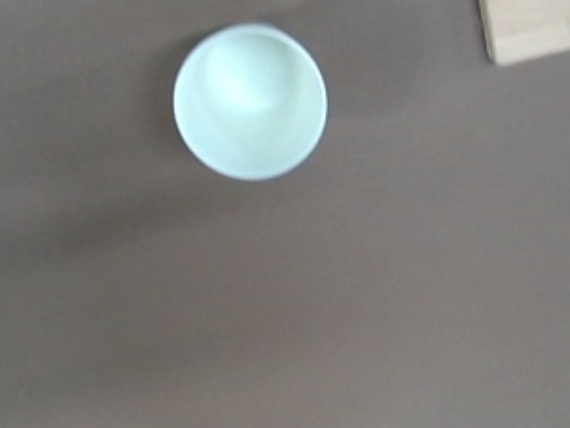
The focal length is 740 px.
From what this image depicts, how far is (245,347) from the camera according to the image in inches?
20.21

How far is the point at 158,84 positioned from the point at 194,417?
0.246 m

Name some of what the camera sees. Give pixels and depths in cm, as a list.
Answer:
- upright cup [250, 101]: 44.0 cm

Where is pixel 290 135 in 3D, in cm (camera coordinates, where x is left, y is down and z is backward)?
(-0.3, -4.3, -39.7)

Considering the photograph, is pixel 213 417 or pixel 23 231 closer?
pixel 23 231

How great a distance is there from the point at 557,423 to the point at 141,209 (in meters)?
0.343

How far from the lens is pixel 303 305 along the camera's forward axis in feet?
1.646

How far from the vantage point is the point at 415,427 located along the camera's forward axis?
547mm

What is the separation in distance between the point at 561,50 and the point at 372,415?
285 millimetres

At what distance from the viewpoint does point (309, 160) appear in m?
0.460

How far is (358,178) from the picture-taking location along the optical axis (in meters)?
0.467

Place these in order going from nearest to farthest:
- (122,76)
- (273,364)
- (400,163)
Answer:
(122,76), (400,163), (273,364)

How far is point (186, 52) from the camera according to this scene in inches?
16.93

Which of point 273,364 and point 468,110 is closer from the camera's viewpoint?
point 468,110

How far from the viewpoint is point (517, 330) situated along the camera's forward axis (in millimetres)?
516

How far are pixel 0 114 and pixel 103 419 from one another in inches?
9.17

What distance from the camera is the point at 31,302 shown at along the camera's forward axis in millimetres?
493

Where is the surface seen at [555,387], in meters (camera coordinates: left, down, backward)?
(-0.195, 0.125, -0.536)
